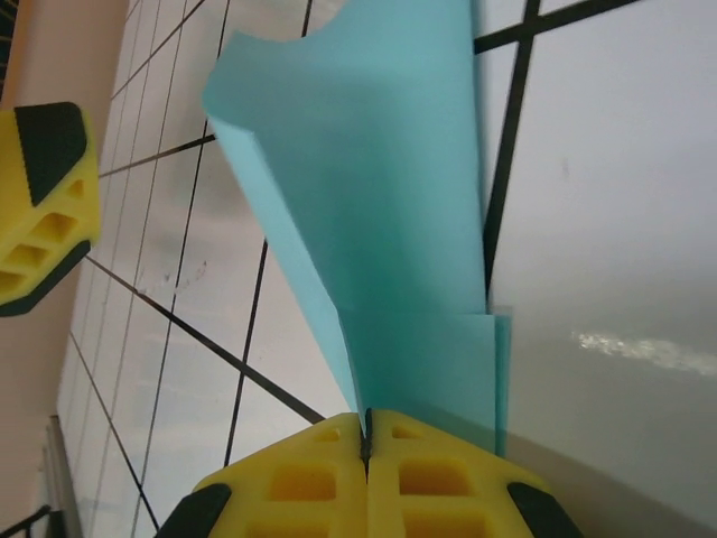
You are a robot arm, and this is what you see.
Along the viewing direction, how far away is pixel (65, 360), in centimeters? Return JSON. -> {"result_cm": 57.4}
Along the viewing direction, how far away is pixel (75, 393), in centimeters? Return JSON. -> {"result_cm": 47.3}
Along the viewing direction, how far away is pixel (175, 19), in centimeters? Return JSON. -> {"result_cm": 34.2}
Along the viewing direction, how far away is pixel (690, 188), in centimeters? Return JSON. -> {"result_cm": 6.5}
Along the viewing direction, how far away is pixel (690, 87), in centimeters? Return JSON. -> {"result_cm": 6.7}
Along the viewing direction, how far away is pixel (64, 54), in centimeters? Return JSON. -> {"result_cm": 56.6}
